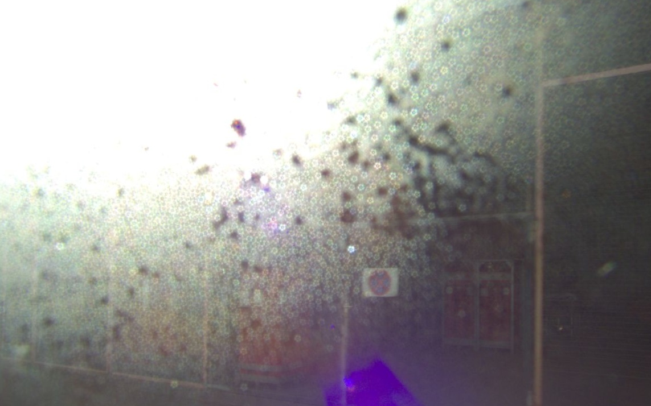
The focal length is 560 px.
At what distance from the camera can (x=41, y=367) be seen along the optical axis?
28.1 feet

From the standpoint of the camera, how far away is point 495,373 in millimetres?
8880

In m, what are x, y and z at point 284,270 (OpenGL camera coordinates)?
(-0.54, -0.86, -7.27)

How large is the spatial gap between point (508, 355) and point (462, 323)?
1199 millimetres

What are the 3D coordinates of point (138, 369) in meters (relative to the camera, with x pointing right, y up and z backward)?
(-2.80, -2.39, -8.06)

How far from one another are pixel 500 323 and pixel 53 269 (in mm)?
8638

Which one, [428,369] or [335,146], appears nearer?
[428,369]

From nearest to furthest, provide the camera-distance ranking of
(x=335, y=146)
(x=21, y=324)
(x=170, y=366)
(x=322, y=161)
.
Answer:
1. (x=170, y=366)
2. (x=21, y=324)
3. (x=335, y=146)
4. (x=322, y=161)

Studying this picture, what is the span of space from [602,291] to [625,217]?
2254mm

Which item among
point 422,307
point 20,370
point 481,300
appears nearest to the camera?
point 20,370

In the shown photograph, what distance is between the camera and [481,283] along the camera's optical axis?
1177 cm

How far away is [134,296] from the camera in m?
8.27

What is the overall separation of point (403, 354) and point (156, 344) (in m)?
5.16

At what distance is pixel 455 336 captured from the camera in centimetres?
1195

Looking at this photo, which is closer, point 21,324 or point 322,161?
point 21,324

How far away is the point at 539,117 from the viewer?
5349mm

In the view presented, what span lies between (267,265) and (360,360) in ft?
11.4

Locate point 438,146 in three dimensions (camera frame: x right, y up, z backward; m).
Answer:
(2.83, 1.35, -14.51)

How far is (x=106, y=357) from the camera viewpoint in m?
9.88

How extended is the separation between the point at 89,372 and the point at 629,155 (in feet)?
43.6

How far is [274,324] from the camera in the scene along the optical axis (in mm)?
7126

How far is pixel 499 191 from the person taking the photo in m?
18.2

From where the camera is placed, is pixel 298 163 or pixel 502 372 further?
pixel 298 163
